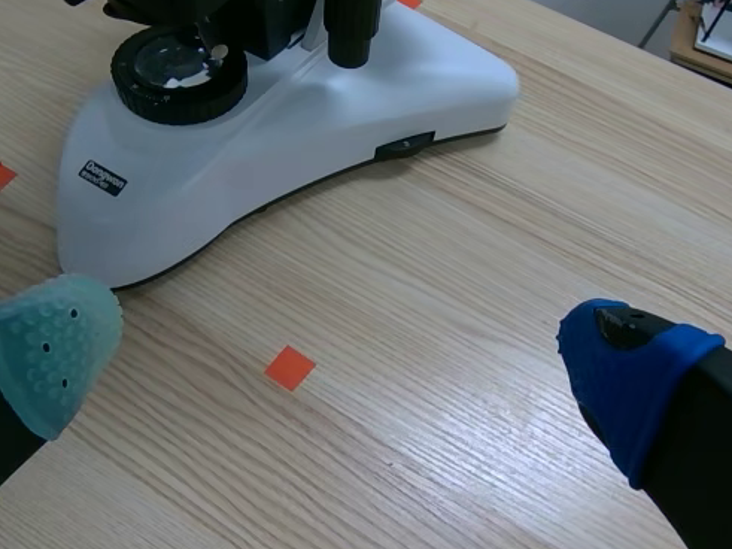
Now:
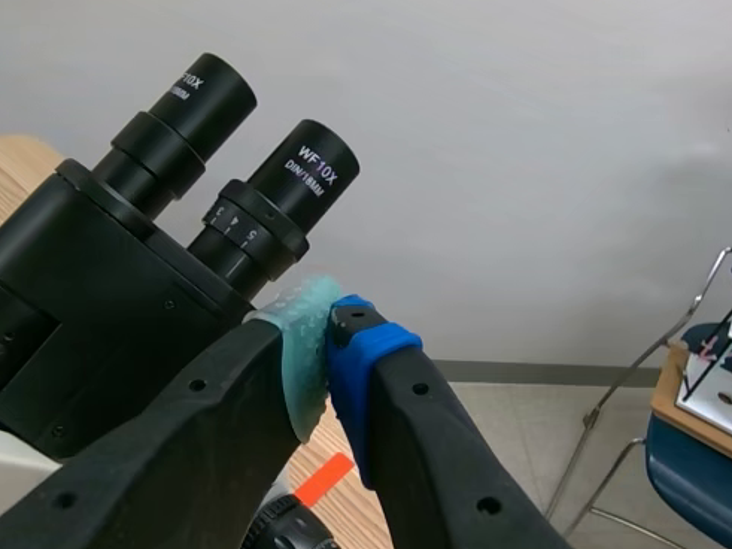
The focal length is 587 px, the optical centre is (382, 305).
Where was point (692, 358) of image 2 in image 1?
[706, 7]
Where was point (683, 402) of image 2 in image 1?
[702, 42]
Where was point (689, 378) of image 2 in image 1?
[705, 22]
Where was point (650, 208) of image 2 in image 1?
out of view
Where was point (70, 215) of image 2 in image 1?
moved
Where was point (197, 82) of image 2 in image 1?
out of view
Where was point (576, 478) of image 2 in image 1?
hidden
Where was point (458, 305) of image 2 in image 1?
hidden
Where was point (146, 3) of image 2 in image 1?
out of view
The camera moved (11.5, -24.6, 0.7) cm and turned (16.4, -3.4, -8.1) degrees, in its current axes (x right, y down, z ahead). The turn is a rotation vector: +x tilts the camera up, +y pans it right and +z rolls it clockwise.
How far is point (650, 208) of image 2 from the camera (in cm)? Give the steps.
Match in image 1: out of view, so can't triangulate
Estimated depth: about 120.9 cm
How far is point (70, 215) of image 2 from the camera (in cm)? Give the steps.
Match in image 1: it moved, so can't triangulate
Estimated depth: about 17.2 cm
